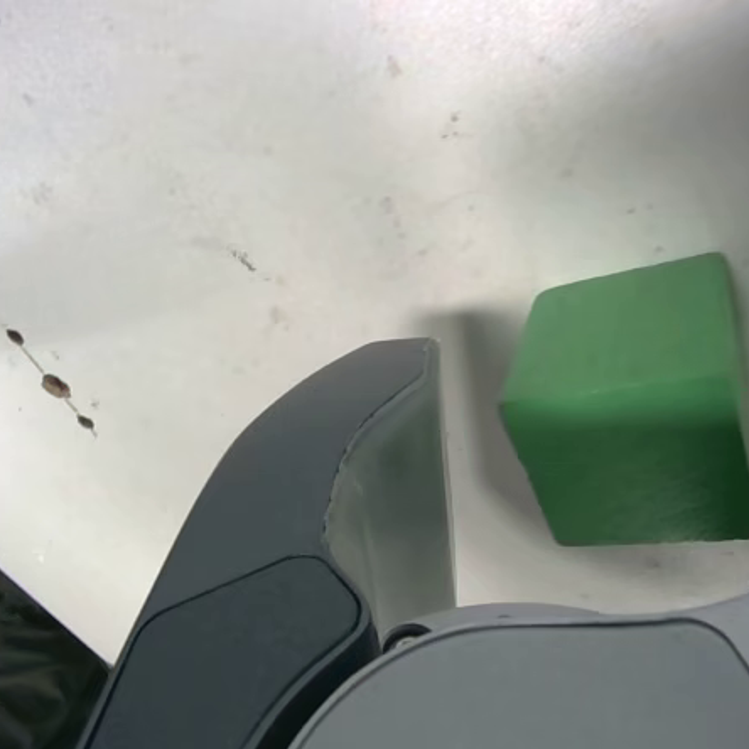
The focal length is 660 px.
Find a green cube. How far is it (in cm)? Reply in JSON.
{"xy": [623, 404], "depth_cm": 10.7}
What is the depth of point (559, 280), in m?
0.142
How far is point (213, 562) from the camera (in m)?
0.076
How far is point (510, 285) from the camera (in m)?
0.146
